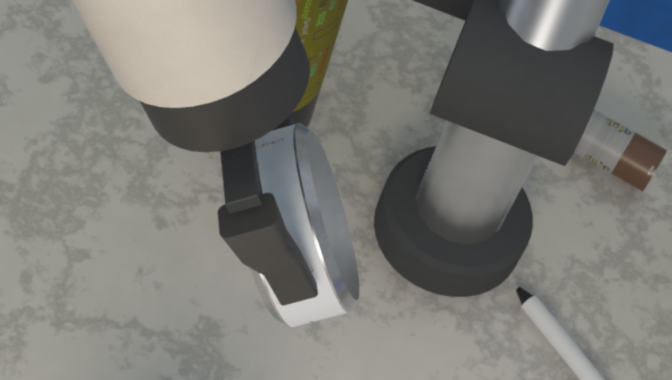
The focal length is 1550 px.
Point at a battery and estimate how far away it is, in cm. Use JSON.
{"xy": [620, 150], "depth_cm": 104.5}
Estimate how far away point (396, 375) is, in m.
0.949
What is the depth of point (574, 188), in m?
1.057
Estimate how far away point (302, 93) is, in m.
0.592
